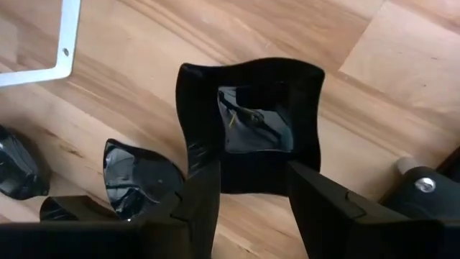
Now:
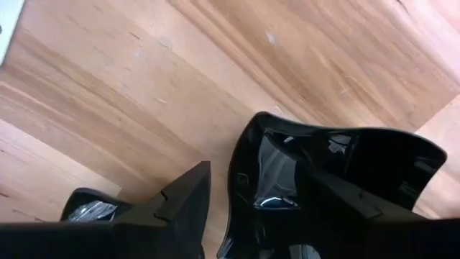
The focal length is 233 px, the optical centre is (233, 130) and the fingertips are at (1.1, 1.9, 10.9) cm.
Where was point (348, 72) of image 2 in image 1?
[264, 29]
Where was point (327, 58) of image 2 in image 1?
[247, 24]
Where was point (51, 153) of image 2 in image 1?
[99, 124]
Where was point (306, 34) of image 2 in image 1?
[228, 11]
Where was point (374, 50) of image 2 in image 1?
[281, 9]
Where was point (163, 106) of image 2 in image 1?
[153, 82]
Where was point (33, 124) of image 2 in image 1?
[89, 107]
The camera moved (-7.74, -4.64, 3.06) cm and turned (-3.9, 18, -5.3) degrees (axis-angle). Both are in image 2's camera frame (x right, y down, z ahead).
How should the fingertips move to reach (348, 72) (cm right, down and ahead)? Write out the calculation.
Match in image 1: (264, 29)
Lens distortion: small
With the camera's turn undone = (264, 29) rotated by (3.9, -18, 5.3) degrees = (200, 9)
Disparity in x = 200 - 348 = -148 px
Pixels from centre = 200 - 233 = -33 px
Depth = (focal length * move right - pixels from centre * move ahead) / disparity = (233 * (-7.74) - (-33) * 3.06) / (-148) = (-1803.42 - (-100.98)) / (-148) = -1702.44 / (-148) = 11.5 cm
Right of the camera = (x - centre x) * depth / focal length = (348 - 233) * 11.5 / 233 = 5.7 cm
Down from the camera = (y - centre y) * depth / focal length = (72 - 130) * 11.5 / 233 = -2.9 cm
From the fingertips = (right, down, depth) - fingertips = (5.7, -2.9, 11.5) - (1.1, 1.9, 10.9) = (4.6, -4.8, 0.6) cm
Between the fingers? no
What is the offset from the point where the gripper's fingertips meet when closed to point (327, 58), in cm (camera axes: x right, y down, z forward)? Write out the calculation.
Match in image 1: (247, 24)
Lens distortion: small
With the camera's turn undone = (247, 24) rotated by (3.9, -18, 5.3) degrees = (183, 0)
Disparity in x = 183 - 327 = -144 px
Pixels from centre = 183 - 233 = -50 px
Depth = (focal length * move right - pixels from centre * move ahead) / disparity = (233 * (-7.74) - (-50) * 3.06) / (-144) = (-1803.42 - (-153)) / (-144) = -1650.42 / (-144) = 11.5 cm
Right of the camera = (x - centre x) * depth / focal length = (327 - 233) * 11.5 / 233 = 4.6 cm
Down from the camera = (y - centre y) * depth / focal length = (58 - 130) * 11.5 / 233 = -3.6 cm
From the fingertips = (right, down, depth) - fingertips = (4.6, -3.6, 11.5) - (1.1, 1.9, 10.9) = (3.5, -5.5, 0.6) cm
Between the fingers? no
